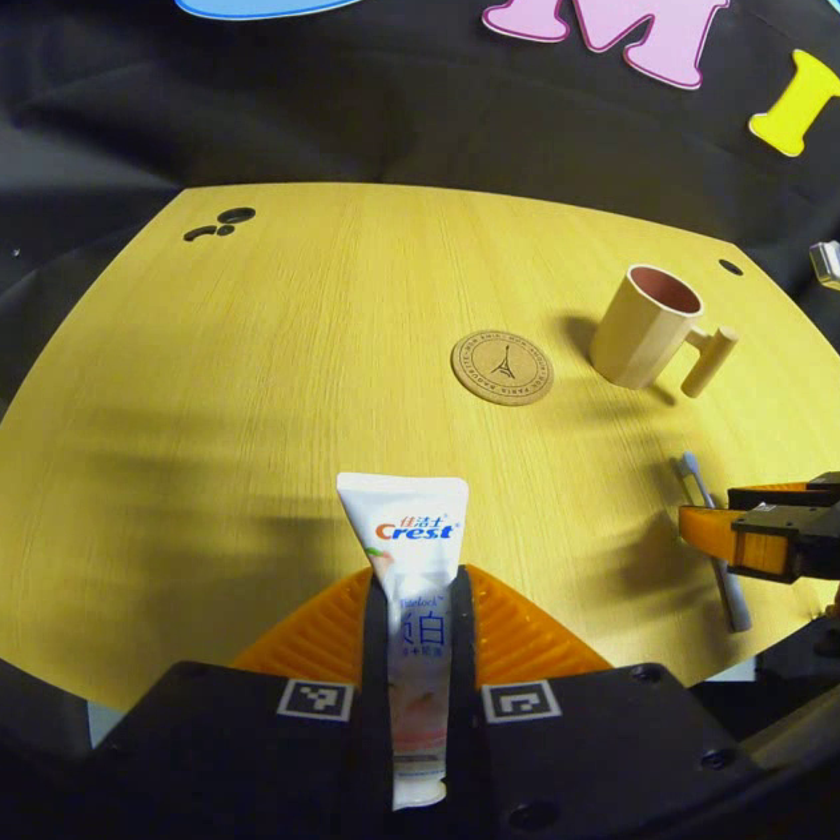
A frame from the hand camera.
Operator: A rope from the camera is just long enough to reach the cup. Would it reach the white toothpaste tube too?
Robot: Yes
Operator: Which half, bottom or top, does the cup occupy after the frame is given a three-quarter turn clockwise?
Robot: Top
